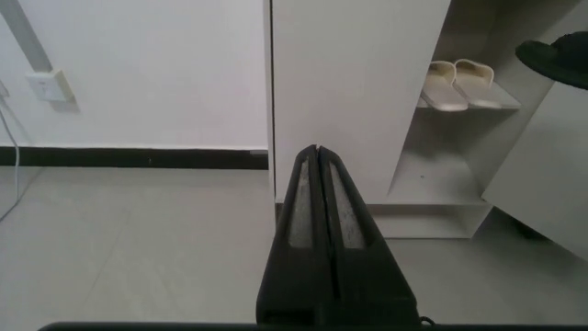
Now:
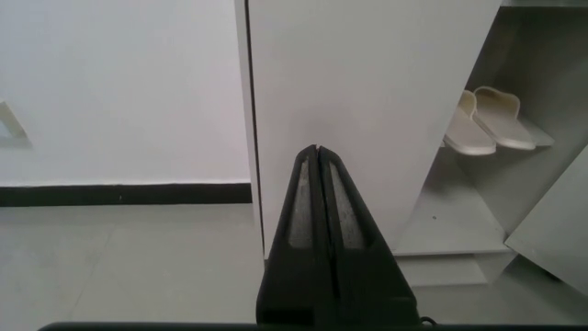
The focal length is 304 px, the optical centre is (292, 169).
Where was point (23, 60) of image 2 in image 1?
[81, 34]
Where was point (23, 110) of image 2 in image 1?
[76, 78]
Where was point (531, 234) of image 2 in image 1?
[501, 185]
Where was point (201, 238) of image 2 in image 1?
[220, 195]
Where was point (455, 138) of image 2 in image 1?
[435, 98]
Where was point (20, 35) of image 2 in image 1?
[81, 13]
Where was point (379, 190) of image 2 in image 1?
[372, 137]
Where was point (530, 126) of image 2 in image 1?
[501, 92]
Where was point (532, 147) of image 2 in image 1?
[498, 106]
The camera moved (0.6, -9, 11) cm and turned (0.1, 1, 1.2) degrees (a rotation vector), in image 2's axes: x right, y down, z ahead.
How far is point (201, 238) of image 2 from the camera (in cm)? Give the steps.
Same point in image 1: (220, 195)
Lens distortion: small
Without the rotation = (220, 195) rotated by (-0.1, -1, -1.2) degrees = (215, 197)
Shift in y = 197 - 238 = -41 px
Pixels from centre = 197 - 169 = 28 px
Depth = (focal length * move down - pixels from centre * move ahead) / shift = (304 * (-9) - 28 * 11) / (-41) = (-2736 - 308) / (-41) = -3044 / (-41) = 74.2 cm
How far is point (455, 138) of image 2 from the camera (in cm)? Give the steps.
Same point in image 1: (435, 98)
Lens distortion: small
Without the rotation = (435, 98) rotated by (-0.1, -1, -1.2) degrees = (427, 96)
Shift in y = 96 - 138 = -42 px
Pixels from centre = 96 - 169 = -73 px
Depth = (focal length * move down - pixels from centre * move ahead) / shift = (304 * (-9) - (-73) * 11) / (-42) = (-2736 - (-803)) / (-42) = -1933 / (-42) = 46.0 cm
